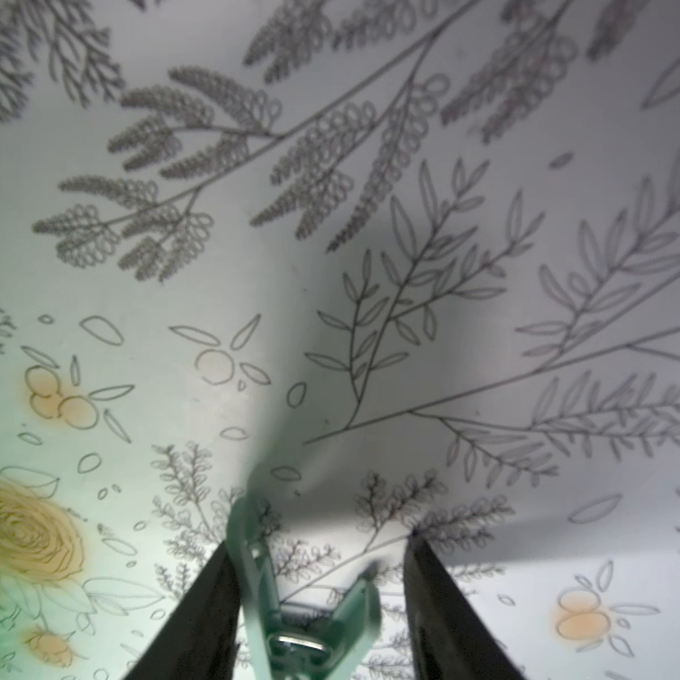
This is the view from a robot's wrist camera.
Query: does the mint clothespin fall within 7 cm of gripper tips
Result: yes
